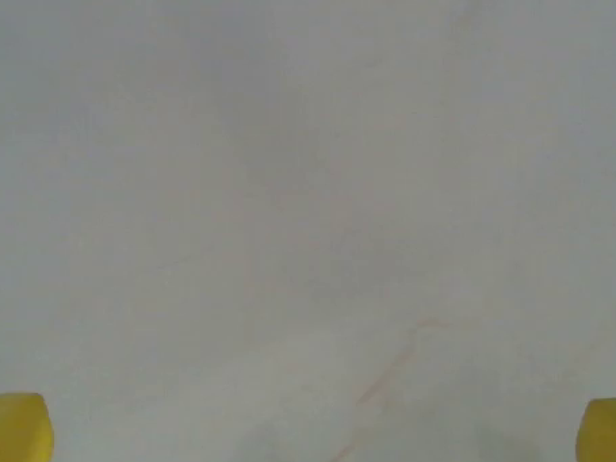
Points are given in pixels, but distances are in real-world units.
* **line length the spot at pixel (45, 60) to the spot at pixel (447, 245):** 193 millimetres.
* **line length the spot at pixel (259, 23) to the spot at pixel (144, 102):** 59 millimetres.
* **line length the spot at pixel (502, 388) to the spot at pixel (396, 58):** 127 millimetres.
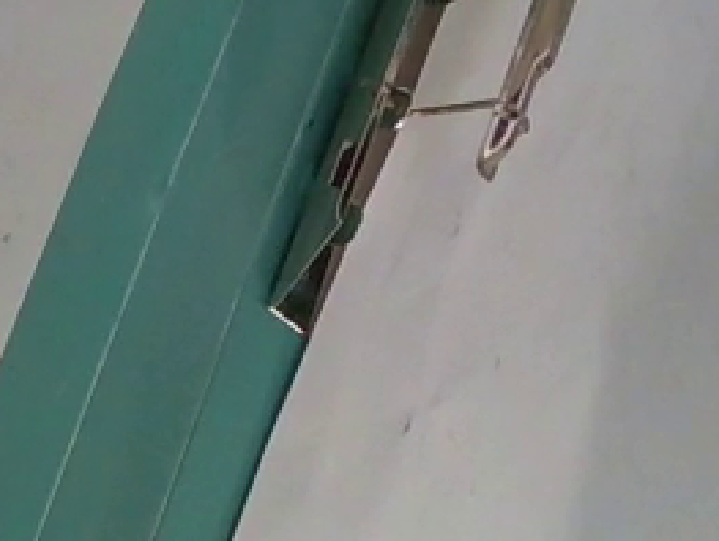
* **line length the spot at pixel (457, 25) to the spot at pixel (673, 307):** 154 millimetres.
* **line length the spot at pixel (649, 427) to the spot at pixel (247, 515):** 177 millimetres.
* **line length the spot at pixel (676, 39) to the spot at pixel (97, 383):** 188 millimetres.
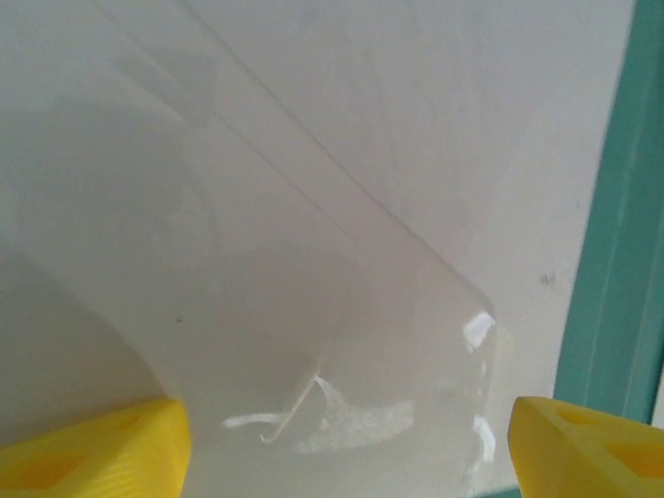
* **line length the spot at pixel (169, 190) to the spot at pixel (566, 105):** 110 millimetres.
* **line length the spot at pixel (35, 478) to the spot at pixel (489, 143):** 117 millimetres.
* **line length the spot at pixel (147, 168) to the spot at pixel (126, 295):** 24 millimetres.
